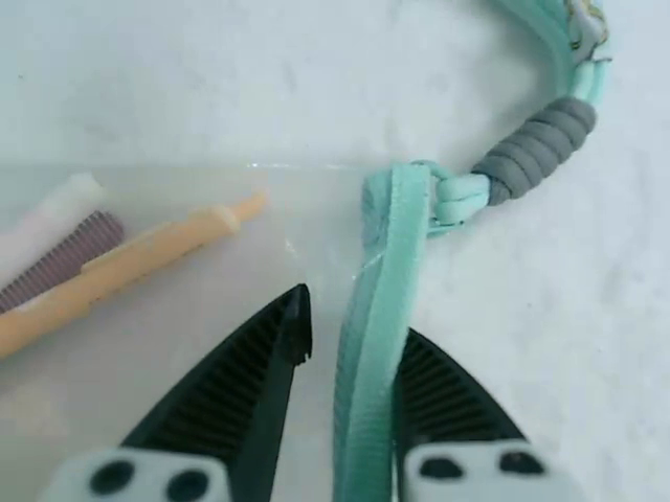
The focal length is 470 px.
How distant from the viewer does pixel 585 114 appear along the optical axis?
14.4 centimetres

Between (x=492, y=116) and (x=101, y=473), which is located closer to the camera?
(x=101, y=473)

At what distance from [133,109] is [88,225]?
0.04 meters

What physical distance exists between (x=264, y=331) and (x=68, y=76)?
12.0 centimetres

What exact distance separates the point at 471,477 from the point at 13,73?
0.625 ft

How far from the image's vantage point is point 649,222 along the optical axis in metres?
0.16

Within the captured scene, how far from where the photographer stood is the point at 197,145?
160 mm

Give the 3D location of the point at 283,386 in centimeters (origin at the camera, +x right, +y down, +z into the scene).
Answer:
(-1.5, 3.3, 11.5)

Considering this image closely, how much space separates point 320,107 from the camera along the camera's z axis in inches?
6.36

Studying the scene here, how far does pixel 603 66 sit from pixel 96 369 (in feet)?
0.62

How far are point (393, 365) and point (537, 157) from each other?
0.08 metres

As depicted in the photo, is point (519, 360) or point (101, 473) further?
point (519, 360)

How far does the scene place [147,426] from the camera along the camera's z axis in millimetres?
84

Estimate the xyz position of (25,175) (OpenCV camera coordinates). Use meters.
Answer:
(-0.108, -0.026, 0.160)

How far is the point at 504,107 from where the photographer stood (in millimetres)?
161

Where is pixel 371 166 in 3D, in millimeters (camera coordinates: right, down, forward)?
(9, -28, 158)

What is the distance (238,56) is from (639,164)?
0.461ft

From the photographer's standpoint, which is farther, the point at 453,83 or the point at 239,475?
the point at 453,83

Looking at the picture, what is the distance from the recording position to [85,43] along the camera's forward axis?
0.17 meters

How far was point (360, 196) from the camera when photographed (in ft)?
0.51

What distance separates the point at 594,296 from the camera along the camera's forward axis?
0.15 meters
